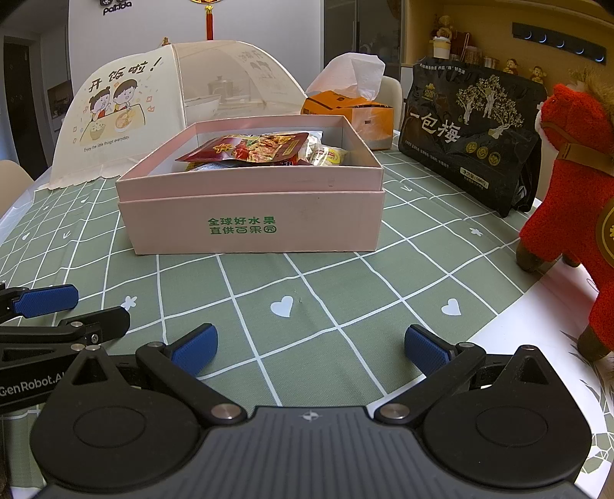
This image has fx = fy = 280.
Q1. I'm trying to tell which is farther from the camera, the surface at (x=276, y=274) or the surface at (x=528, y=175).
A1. Looks like the surface at (x=528, y=175).

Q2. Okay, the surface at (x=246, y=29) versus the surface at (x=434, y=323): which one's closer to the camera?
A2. The surface at (x=434, y=323) is nearer the lens.

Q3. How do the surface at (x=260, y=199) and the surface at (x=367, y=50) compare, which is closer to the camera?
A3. Should be the surface at (x=260, y=199).

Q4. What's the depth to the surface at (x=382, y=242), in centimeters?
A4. 22.5 cm or so.

